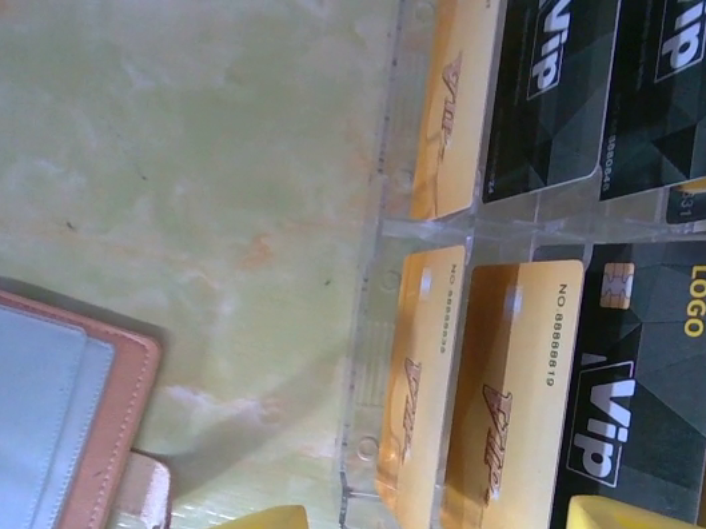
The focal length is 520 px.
Suppose the image is rotated 180 degrees. Which of the tan-gold credit card at (523, 306) or the gold card at (467, 23) would end up nearer the top edge?
The tan-gold credit card.
Which way do you tap the gold card at (467, 23), left or right in this view, to open the gap between it and the wallet at (75, 374)?
Right.
Pulling the tan-gold credit card at (523, 306) to centre it in the picture: is the leading edge its right or left side?
Left.
To help someone find the wallet at (75, 374), should I tell them to look left of the tan-gold credit card at (523, 306) in the image?
Yes.
If y increases upward from the bottom of the image, is the y of the gold card at (467, 23) minus the y of the tan-gold credit card at (523, 306) positive or negative?
Positive.
